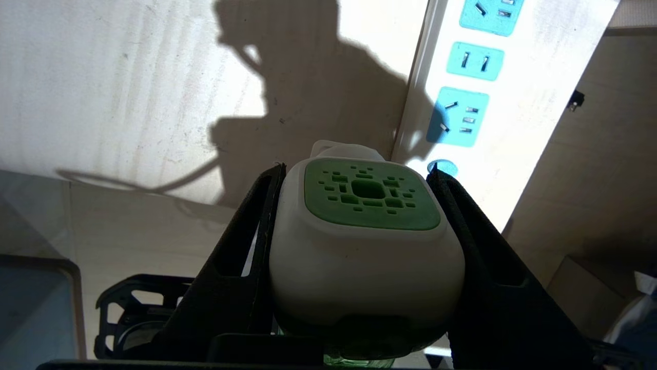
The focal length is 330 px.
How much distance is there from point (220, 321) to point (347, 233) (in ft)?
0.103

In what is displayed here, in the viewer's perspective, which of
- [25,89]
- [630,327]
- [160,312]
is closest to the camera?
[25,89]

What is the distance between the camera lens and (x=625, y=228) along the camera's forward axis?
1070 mm

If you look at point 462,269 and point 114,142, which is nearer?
point 462,269

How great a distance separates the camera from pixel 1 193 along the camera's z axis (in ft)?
2.877

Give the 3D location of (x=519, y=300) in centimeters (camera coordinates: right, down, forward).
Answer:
(3.9, 2.3, 7.0)

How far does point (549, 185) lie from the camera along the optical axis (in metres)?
0.963

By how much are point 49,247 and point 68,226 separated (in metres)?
0.100

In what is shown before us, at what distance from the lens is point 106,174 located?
24.1cm

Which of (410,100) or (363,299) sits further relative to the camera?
(410,100)

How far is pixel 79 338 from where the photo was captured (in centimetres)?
111.7

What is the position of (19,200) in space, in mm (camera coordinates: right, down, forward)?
(-837, 31, 891)

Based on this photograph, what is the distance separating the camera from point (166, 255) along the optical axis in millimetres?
1033

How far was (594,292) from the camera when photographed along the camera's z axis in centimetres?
100.4

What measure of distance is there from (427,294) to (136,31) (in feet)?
0.743

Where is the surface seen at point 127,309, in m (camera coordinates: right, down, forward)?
(-0.221, 0.130, 0.360)

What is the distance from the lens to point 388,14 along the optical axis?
0.216m

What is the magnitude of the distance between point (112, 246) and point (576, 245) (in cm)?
145.4

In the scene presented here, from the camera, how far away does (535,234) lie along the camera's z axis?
41.22 inches

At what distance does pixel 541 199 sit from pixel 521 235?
0.132 metres

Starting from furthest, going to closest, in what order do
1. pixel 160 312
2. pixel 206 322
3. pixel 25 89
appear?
pixel 160 312
pixel 25 89
pixel 206 322

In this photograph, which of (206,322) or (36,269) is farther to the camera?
(36,269)
